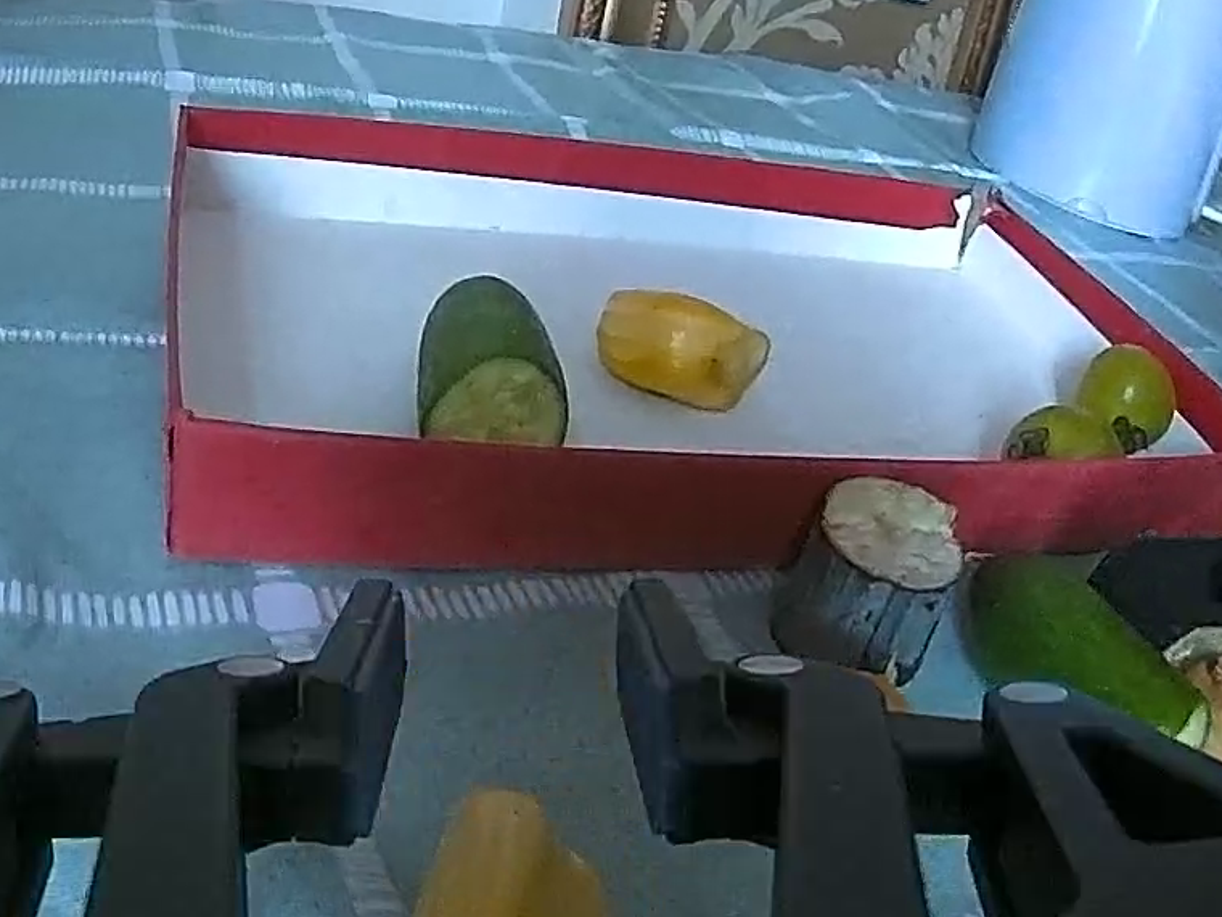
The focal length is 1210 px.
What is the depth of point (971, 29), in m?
0.925
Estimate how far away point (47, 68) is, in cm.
47.3
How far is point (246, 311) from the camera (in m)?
0.331
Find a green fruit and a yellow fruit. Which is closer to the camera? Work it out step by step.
Green fruit: pixel (489, 378), depth ~ 26.4 cm
Yellow fruit: pixel (668, 343), depth ~ 31.9 cm
Comparison: 26.4 < 31.9
Closer: green fruit
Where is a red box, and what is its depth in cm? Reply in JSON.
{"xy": [311, 248], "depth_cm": 37.5}
